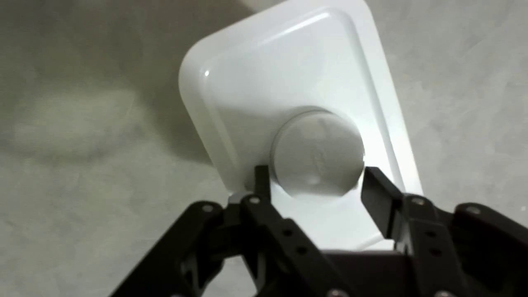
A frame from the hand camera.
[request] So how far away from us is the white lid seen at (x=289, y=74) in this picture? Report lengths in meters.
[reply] The camera is 0.157 m from the white lid seen at (x=289, y=74).
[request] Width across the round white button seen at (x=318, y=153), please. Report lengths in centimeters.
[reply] Close to 4.9 cm.
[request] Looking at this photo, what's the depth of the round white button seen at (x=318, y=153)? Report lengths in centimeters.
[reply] Close to 15.9 cm.
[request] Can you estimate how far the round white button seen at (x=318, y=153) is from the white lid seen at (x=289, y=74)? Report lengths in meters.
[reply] 0.044 m
